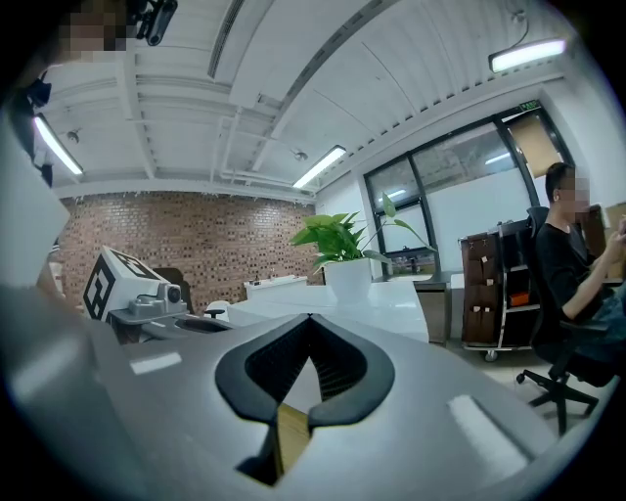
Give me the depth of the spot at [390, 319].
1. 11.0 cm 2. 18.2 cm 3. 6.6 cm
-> 2
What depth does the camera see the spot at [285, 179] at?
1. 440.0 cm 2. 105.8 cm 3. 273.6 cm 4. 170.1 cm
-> 3
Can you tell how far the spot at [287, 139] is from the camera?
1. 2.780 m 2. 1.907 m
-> 2
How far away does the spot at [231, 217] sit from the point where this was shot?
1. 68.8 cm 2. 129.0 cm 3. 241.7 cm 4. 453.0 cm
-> 3
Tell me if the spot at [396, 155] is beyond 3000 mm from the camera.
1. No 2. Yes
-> 1
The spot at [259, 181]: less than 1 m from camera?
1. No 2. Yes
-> 1
